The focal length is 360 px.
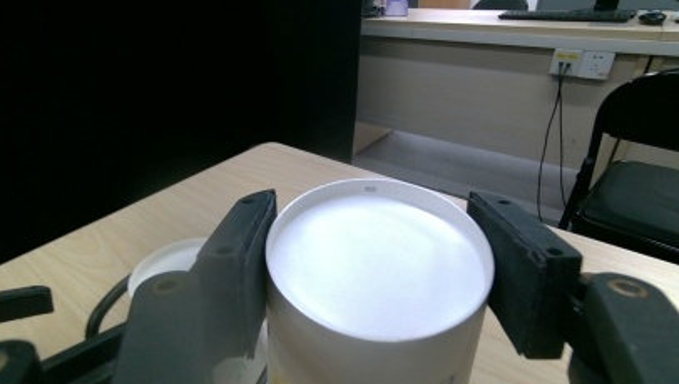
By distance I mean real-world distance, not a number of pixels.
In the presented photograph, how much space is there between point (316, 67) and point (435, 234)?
1.30 metres

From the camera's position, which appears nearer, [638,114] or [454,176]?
[638,114]

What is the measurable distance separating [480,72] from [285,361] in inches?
59.75

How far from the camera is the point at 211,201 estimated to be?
20.31 inches

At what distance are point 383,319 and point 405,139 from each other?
5.862 feet

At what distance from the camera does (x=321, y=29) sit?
127.9cm

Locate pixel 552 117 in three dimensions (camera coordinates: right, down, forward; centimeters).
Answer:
(77.3, -27.0, 131.5)

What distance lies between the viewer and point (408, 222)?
0.305ft

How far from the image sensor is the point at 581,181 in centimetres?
90.3

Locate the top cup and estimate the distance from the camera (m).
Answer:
[378,271], 0.080 m

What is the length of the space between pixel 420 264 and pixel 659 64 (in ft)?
4.69

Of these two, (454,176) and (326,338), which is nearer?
(326,338)

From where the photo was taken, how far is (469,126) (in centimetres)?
152.1

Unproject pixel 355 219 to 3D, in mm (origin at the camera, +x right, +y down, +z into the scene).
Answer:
(4, 7, 94)

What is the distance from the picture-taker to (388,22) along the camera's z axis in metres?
1.54

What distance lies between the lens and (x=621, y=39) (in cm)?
110.7

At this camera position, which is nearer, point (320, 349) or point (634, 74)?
point (320, 349)

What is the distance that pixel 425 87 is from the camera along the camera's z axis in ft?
5.14
